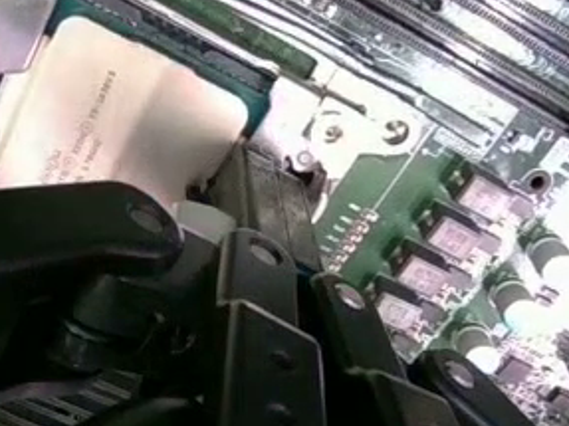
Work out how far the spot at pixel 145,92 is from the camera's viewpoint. 14 cm
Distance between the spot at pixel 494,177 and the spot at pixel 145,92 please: 7 cm
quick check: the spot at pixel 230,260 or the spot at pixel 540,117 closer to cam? The spot at pixel 230,260
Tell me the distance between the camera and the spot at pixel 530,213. 17 cm
